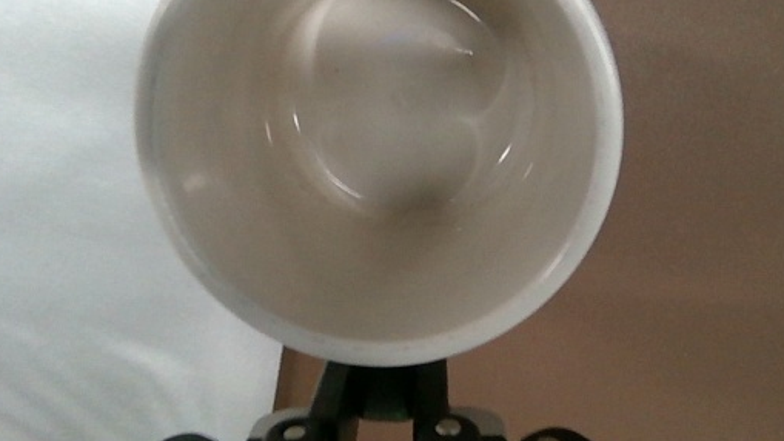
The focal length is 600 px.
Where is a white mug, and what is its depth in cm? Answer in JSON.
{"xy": [382, 117], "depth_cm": 19.3}
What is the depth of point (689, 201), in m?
0.25
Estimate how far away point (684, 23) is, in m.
0.24
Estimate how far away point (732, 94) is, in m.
0.24
